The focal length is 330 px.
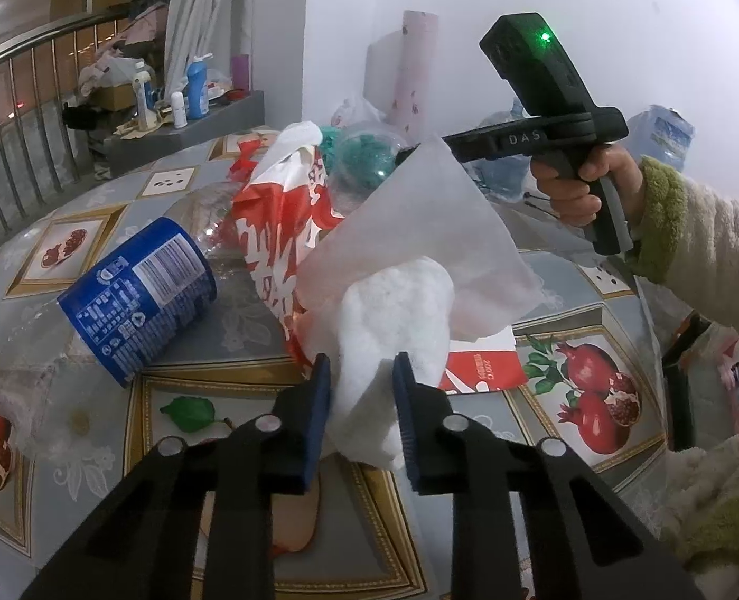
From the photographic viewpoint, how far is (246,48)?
3.258 feet

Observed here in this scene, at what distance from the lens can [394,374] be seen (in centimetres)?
11.1

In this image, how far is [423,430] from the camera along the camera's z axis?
79 millimetres

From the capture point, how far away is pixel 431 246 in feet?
0.429

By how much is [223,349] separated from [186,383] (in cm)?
3.0

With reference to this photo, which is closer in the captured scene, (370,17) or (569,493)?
(569,493)

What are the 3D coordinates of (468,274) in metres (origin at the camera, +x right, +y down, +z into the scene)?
(0.045, -0.011, 0.143)

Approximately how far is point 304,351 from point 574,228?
327 millimetres

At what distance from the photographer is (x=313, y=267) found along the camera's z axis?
13.4cm

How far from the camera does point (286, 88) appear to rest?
3.539 feet

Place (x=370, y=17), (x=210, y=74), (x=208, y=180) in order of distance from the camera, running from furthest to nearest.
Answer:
(x=370, y=17), (x=210, y=74), (x=208, y=180)

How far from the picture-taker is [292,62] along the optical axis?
993 mm

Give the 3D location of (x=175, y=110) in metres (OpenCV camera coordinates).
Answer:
(-0.516, -0.495, 0.636)

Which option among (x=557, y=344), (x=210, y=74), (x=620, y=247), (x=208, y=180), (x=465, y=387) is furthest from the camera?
(x=210, y=74)

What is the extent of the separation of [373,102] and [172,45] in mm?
1050

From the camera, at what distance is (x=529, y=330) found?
0.661 feet

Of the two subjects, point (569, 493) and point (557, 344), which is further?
point (557, 344)

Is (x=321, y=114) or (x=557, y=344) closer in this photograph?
(x=557, y=344)

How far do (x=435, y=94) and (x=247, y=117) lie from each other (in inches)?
35.99

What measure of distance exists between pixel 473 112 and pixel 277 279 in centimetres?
159.6

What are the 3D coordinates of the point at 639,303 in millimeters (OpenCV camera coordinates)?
(259, 8, 231)

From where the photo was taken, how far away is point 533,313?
0.699 feet

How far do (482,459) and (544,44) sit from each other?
23.7 centimetres
